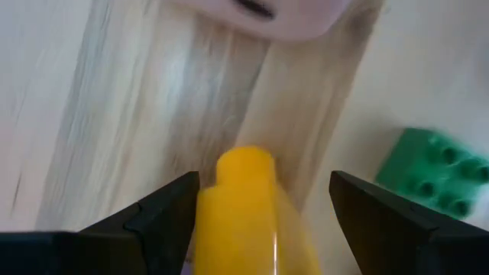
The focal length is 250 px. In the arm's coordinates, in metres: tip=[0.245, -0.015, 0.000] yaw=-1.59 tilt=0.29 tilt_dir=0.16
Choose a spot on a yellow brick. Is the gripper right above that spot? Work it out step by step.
Yellow brick: pixel (244, 218)
Spot straight below the gripper: (268, 182)
Offset right in the picture ≈ -0.009 m
Offset up in the picture ≈ -0.008 m
Picture right, in the arm's axes = (cos(yaw), sin(yaw)) = (cos(-1.59), sin(-1.59)) = (-0.019, -1.000)
Picture up, in the arm's axes = (-sin(yaw), cos(yaw)) = (1.000, -0.019)
Move = offset right × picture right + offset up × picture up = -0.009 × (-0.019, -1.000) + (-0.008) × (1.000, -0.019) = (-0.008, 0.009) m
Goal = tip + move = (0.245, -0.015) + (-0.008, 0.009) = (0.237, -0.006) m
Length of the move = √((-0.008)² + 0.009²) = 0.012 m
Lined up (within 0.02 m)? 0.012 < 0.02, so yes
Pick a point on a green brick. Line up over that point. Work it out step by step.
Green brick: pixel (438, 168)
Spot straight below the gripper: (268, 182)
Offset right in the picture ≈ 0.070 m
Offset up in the picture ≈ 0.007 m
Picture right, in the arm's axes = (cos(yaw), sin(yaw)) = (cos(-1.59), sin(-1.59)) = (-0.019, -1.000)
Picture up, in the arm's axes = (-sin(yaw), cos(yaw)) = (1.000, -0.019)
Move = offset right × picture right + offset up × picture up = 0.070 × (-0.019, -1.000) + 0.007 × (1.000, -0.019) = (0.006, -0.070) m
Goal = tip + move = (0.245, -0.015) + (0.006, -0.070) = (0.251, -0.085) m
Length of the move = √(0.006² + (-0.070)²) = 0.070 m
Lined up already (within 0.02 m)? 0.070 ≥ 0.02, so no
